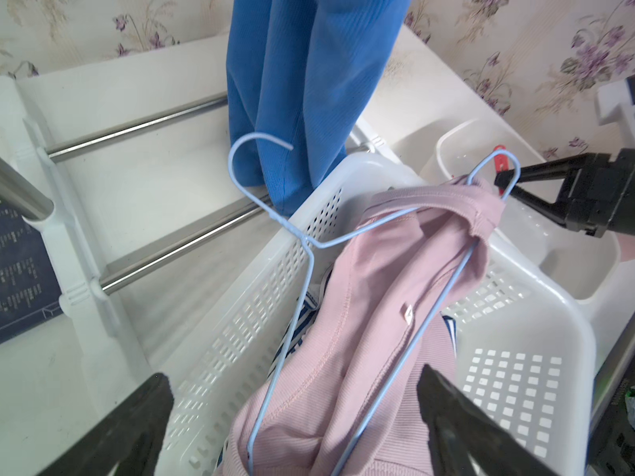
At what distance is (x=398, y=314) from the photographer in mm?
226

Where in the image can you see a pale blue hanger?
[295, 230]

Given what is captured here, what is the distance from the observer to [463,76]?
2.055 ft

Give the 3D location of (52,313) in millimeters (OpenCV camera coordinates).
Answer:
(-249, 66, 231)

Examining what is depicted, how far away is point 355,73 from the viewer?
12.5cm

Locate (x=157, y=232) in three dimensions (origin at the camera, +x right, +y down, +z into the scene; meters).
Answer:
(-0.183, -0.006, 0.291)

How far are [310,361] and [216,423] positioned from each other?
0.11m

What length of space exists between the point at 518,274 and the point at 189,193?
14.18 inches

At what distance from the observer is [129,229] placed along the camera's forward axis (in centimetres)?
28.4

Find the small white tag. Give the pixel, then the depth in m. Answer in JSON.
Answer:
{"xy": [407, 315], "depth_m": 0.229}

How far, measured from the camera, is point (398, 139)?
44.9 cm

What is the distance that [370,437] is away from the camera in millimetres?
177

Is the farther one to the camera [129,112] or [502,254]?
[129,112]

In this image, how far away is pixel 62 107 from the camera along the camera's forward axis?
0.32 metres

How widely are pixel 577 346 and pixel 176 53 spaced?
23.40 inches

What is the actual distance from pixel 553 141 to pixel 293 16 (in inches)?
24.85

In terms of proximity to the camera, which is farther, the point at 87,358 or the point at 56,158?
the point at 56,158

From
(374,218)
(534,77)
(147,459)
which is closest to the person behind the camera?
(147,459)

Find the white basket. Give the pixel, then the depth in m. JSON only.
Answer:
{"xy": [576, 342], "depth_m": 0.246}

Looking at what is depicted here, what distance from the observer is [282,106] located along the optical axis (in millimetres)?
195
